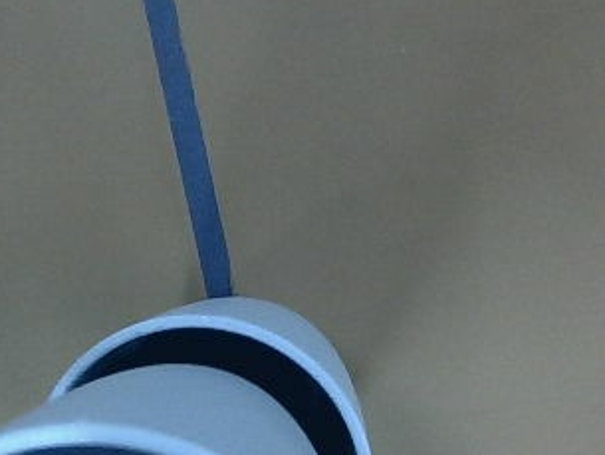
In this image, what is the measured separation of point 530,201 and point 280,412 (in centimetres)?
12.5

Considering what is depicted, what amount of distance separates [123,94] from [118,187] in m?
0.03

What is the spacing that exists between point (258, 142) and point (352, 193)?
0.03 meters

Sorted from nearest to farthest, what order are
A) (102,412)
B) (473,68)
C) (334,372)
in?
(102,412)
(334,372)
(473,68)

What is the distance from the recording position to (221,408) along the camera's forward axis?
176 mm

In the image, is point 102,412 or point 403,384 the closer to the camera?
point 102,412

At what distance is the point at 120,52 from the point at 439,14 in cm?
10.3

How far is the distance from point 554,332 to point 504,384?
2.3 cm

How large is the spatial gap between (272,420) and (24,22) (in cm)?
17.8

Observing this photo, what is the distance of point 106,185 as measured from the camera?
0.31 meters

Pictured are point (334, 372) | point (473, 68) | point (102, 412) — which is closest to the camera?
point (102, 412)

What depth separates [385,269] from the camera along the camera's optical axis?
0.30 meters

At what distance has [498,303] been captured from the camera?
297mm

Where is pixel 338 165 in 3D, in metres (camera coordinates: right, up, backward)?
(0.011, 0.020, -0.299)

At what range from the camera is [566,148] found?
0.29 meters

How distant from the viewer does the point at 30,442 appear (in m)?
0.14

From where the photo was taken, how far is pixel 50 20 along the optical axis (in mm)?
304

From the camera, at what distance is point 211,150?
302 mm

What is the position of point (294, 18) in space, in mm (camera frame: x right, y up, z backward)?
(-3, 66, -297)

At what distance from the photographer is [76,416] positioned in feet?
0.48

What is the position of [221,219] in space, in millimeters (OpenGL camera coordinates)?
(-27, 3, -303)

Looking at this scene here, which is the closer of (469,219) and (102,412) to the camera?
(102,412)

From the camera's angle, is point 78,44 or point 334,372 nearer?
point 334,372
